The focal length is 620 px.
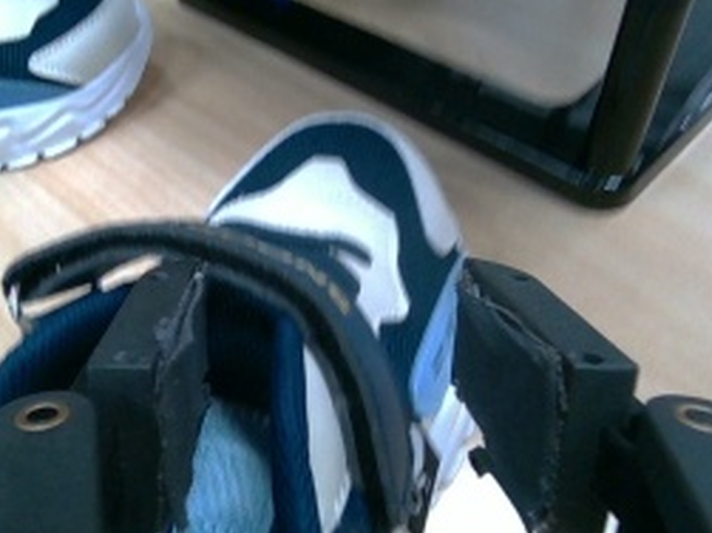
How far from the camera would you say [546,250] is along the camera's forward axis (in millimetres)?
220

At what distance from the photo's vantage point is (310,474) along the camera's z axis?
0.291 ft

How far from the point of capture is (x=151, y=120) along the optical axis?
282 millimetres

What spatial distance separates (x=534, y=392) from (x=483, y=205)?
16.2 centimetres

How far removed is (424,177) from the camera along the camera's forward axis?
0.18 metres

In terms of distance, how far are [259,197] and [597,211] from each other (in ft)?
0.42

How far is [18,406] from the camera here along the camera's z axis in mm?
63

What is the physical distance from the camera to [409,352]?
140 millimetres

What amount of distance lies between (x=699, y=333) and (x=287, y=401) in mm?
153

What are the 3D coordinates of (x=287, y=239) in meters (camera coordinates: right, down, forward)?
(-0.017, -0.007, 0.149)

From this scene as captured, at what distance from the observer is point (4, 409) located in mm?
62

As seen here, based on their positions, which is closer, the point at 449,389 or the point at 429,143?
the point at 449,389

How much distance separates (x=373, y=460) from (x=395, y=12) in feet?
0.89

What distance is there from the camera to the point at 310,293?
95mm

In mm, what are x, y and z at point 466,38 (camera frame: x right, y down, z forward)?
(51, -107, 298)

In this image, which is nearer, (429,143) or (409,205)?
(409,205)

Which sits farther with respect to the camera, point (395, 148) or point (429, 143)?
point (429, 143)

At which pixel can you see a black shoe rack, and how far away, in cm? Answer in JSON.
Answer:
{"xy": [599, 117], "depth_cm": 20.9}
